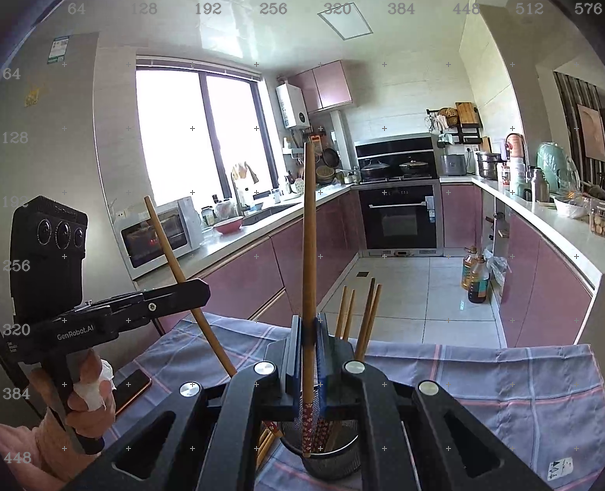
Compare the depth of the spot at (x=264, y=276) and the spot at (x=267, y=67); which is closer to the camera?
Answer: the spot at (x=264, y=276)
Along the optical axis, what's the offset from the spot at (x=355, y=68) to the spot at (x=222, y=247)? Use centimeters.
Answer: -129 centimeters
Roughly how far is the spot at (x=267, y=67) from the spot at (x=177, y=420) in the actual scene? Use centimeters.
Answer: 282 centimeters
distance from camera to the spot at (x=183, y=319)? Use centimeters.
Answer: 59 centimeters
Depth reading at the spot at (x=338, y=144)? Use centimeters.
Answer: 270 centimeters
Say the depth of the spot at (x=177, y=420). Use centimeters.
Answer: 5 centimeters
